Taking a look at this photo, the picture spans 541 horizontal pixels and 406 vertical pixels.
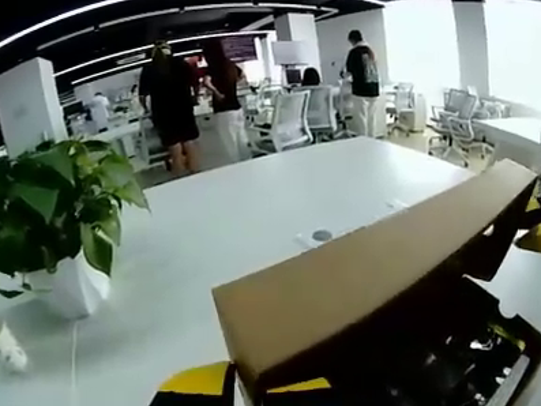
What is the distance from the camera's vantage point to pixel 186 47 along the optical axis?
19.686 ft

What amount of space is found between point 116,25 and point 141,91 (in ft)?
10.984

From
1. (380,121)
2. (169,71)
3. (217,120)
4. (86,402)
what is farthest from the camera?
(380,121)

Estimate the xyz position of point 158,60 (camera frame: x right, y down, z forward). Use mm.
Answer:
(-1008, -1372, 2332)

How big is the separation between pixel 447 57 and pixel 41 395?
6.044m

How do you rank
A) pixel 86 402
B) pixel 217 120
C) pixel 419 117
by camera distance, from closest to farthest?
pixel 86 402 < pixel 217 120 < pixel 419 117

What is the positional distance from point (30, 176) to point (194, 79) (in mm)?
2715

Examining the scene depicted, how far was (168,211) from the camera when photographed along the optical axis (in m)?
0.751

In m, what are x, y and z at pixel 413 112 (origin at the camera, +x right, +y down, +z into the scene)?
(2.491, -1.617, 4.403)

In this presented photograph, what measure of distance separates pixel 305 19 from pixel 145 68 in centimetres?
515.2

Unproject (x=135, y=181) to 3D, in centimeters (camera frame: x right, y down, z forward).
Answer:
(-24.7, -4.4, 49.1)

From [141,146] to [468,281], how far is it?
10.703 ft

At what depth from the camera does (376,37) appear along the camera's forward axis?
5.217m

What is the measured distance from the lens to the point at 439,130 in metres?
3.349

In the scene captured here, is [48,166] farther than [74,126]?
No

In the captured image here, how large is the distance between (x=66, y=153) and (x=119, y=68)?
7.269 m

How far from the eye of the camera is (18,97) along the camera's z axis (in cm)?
343.6

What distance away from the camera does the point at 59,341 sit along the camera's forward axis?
0.346 metres

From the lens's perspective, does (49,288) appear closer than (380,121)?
Yes

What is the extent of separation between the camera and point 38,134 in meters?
3.894

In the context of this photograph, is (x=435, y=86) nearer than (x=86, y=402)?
No

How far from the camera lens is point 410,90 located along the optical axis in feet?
14.347

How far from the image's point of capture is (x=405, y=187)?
749mm
